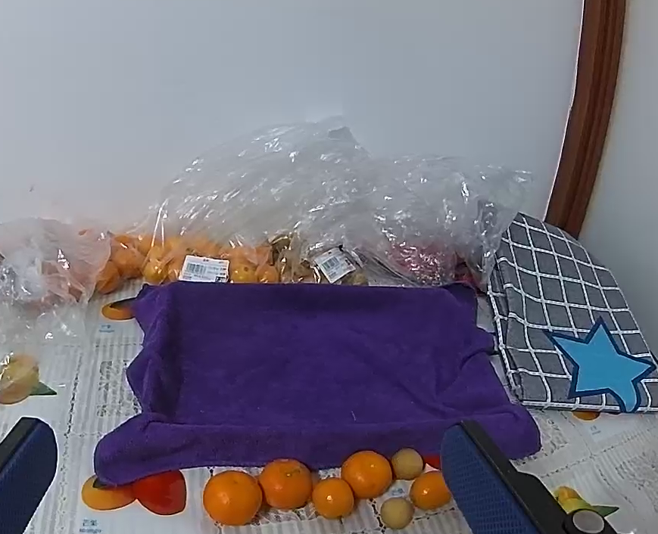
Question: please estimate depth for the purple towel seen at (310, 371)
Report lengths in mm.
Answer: Around 456 mm.

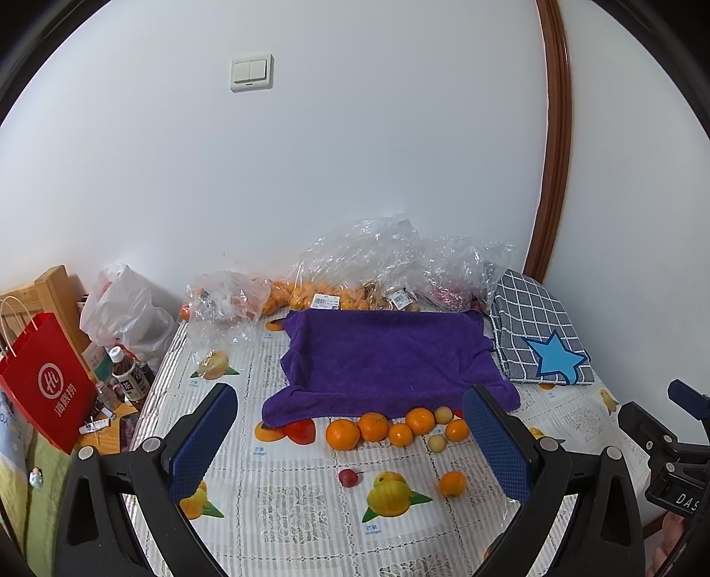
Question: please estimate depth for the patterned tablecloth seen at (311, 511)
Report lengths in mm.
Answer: Around 244 mm.

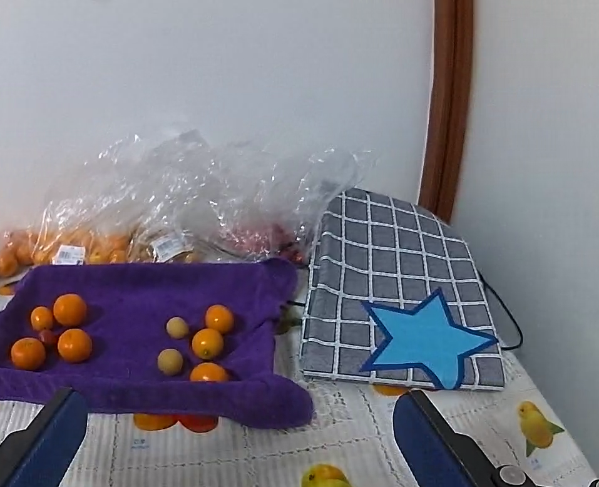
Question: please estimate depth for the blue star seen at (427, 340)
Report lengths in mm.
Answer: Around 413 mm.

